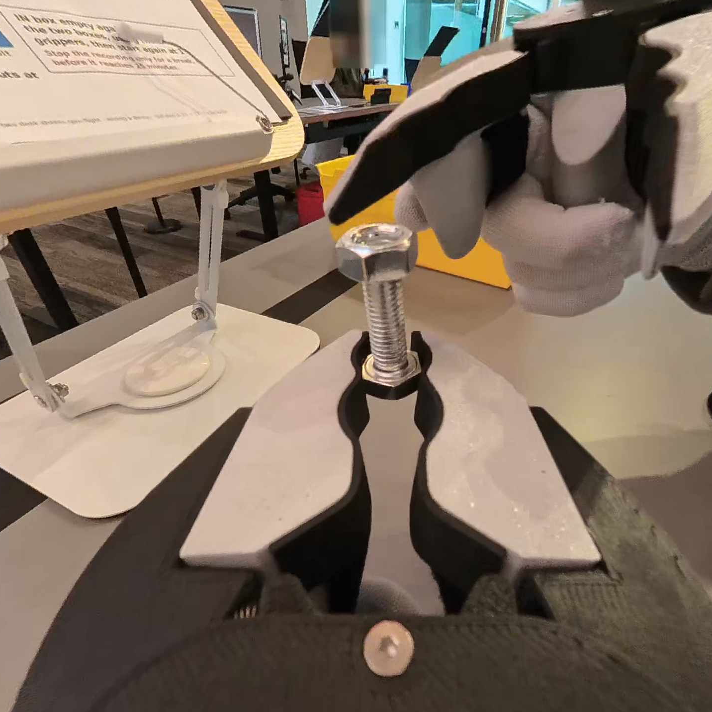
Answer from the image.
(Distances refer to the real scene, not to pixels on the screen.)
Prompt: How far off is the spot at pixel column 171, row 20 from the spot at pixel column 166, row 228?
Response: 291.3 centimetres

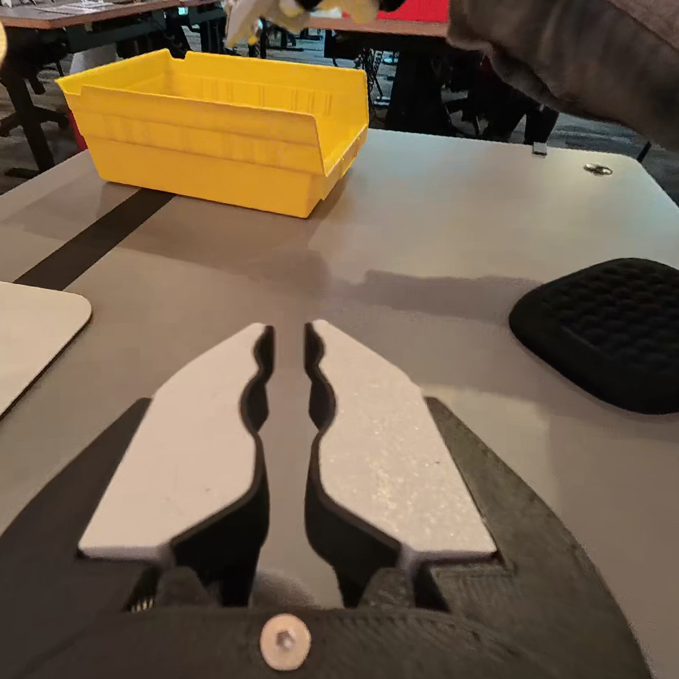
Prompt: How far off is the spot at pixel column 11, row 206 from the spot at pixel column 81, row 230?
Response: 10.8 centimetres

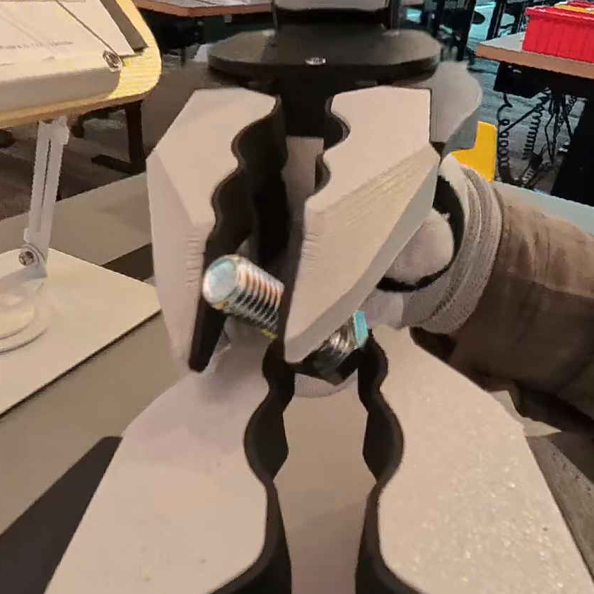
Prompt: How far off is the spot at pixel column 413, row 435 from the spot at pixel column 177, row 27?
Response: 279.7 centimetres

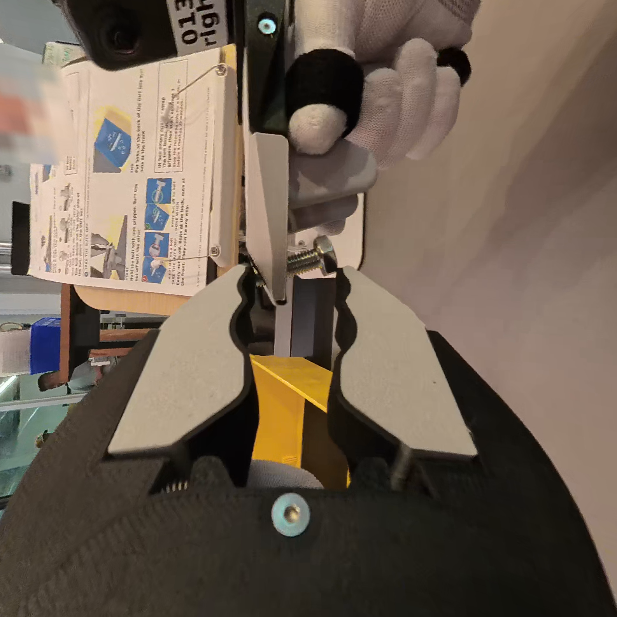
Prompt: How far off is the spot at pixel column 465, row 549 from the spot at pixel column 443, row 36?
Response: 20.2 centimetres

